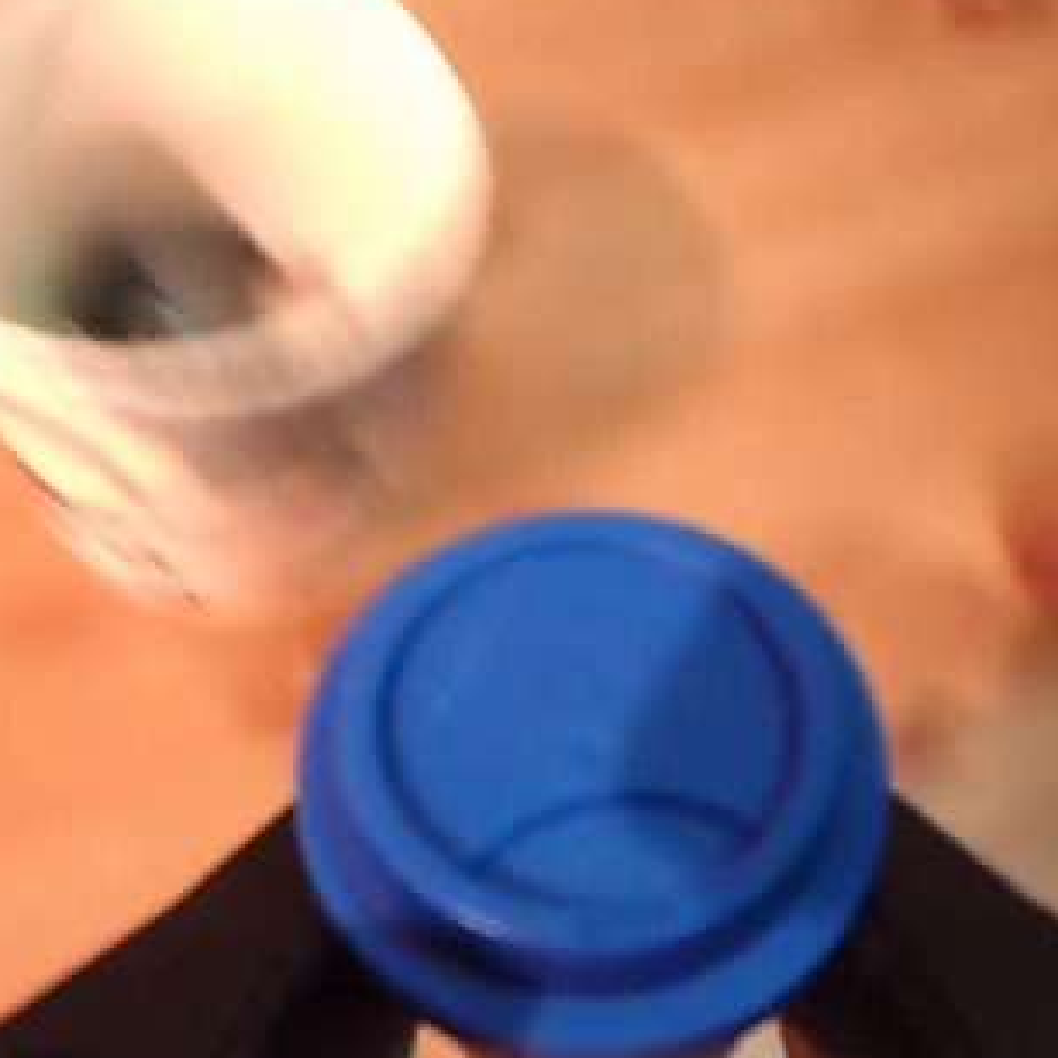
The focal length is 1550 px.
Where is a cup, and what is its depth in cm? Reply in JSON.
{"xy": [594, 777], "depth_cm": 9.1}
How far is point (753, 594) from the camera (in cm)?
9.8
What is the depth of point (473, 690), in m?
0.094
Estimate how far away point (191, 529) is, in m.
0.236
